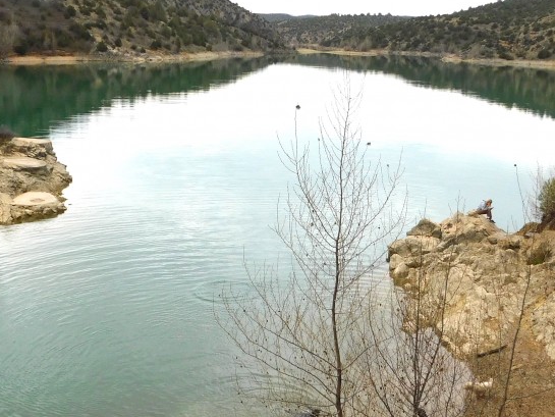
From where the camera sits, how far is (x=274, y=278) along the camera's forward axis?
17489 mm

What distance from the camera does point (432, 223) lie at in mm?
22538

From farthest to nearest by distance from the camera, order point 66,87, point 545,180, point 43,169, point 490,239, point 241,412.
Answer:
point 66,87, point 43,169, point 545,180, point 490,239, point 241,412

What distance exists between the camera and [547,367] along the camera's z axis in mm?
13943

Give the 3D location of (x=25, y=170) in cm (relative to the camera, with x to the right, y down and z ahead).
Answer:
(-1131, -170, 2762)

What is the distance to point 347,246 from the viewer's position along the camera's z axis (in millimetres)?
6996

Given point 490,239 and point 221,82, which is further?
point 221,82

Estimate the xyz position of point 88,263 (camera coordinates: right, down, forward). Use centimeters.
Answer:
(-568, 164, 1858)

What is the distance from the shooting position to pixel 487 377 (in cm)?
1187

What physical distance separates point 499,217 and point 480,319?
10485 millimetres

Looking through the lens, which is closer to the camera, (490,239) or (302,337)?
(302,337)

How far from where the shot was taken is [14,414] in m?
11.4

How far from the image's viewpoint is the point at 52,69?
76710mm

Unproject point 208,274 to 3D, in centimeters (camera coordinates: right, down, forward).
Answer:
(-203, 190, 1819)

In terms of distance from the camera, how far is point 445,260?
17904 millimetres

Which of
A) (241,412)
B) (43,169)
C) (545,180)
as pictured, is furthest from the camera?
(43,169)

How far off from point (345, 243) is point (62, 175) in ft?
80.0

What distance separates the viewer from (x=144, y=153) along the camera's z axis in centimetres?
3513

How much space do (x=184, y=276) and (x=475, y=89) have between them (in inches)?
2554

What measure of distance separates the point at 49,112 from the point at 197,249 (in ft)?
107

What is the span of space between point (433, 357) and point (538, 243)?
13.4m

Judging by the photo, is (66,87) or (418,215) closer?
(418,215)

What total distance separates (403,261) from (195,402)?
32.4 feet
